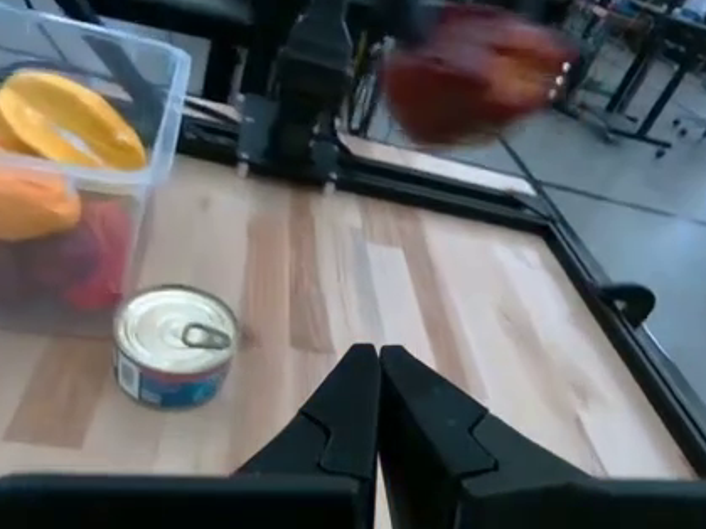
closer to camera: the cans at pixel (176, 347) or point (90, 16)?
The cans at pixel (176, 347) is closer.
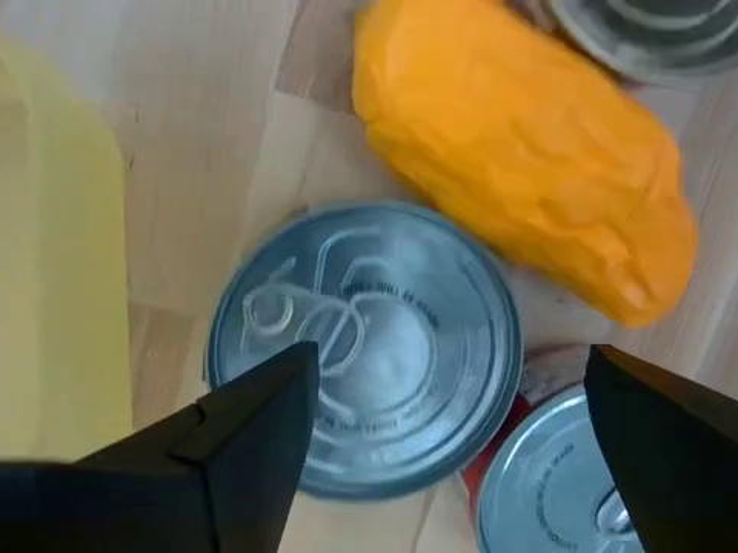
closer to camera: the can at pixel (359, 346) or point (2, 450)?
The can at pixel (359, 346) is closer.
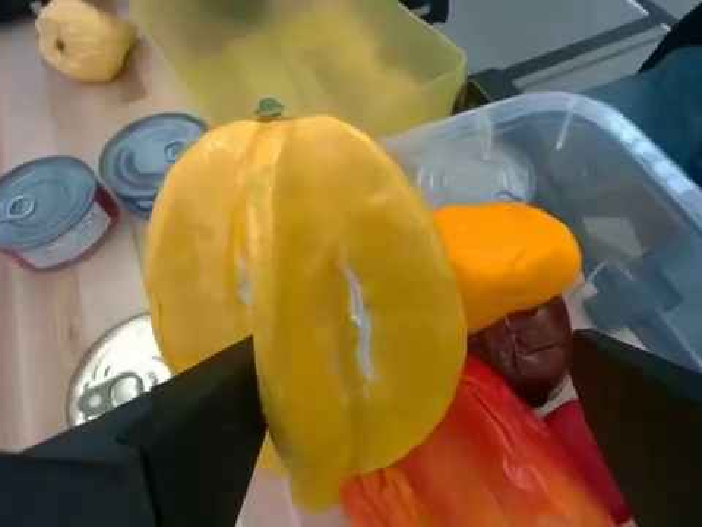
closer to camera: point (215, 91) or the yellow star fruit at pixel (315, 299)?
The yellow star fruit at pixel (315, 299) is closer.
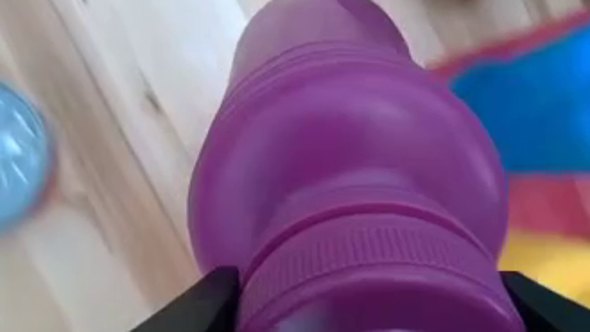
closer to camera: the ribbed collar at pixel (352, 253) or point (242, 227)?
The ribbed collar at pixel (352, 253) is closer.
